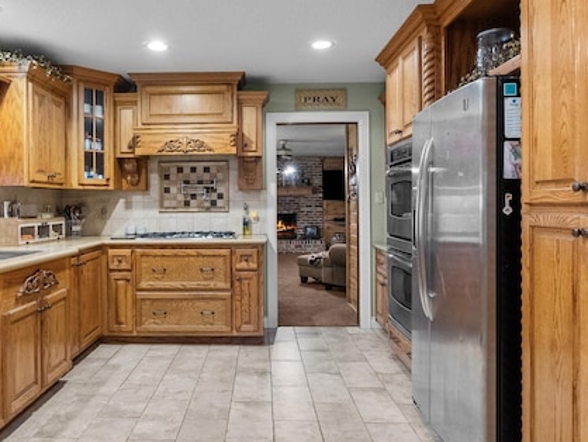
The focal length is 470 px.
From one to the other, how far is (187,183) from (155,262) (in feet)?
3.30

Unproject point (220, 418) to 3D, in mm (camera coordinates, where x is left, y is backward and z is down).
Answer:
(421, -2641, 1105)

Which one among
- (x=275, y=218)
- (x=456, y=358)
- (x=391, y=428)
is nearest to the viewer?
(x=456, y=358)

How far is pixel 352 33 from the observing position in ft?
11.2

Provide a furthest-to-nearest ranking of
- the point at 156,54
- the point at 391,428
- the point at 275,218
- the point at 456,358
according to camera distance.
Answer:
1. the point at 275,218
2. the point at 156,54
3. the point at 391,428
4. the point at 456,358

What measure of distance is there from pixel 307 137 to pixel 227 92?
4702 millimetres

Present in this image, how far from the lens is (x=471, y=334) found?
2.06m

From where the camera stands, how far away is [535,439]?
1.81 meters

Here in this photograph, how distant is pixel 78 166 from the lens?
395cm

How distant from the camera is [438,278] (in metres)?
2.33

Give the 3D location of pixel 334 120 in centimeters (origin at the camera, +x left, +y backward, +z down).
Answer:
(-38, -478, -101)

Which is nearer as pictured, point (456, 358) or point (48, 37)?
point (456, 358)

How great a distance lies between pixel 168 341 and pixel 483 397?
278 centimetres

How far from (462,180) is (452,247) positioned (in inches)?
11.9

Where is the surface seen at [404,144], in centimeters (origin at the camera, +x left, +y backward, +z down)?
(-73, -327, -52)

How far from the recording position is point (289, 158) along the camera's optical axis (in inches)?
454

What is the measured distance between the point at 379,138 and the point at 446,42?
1.72 m

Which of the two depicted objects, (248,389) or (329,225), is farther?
(329,225)

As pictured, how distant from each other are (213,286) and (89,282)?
101cm

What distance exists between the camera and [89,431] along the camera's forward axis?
7.95 feet

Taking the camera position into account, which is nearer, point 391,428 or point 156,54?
point 391,428

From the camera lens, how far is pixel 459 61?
312 cm

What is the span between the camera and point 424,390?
8.44 feet
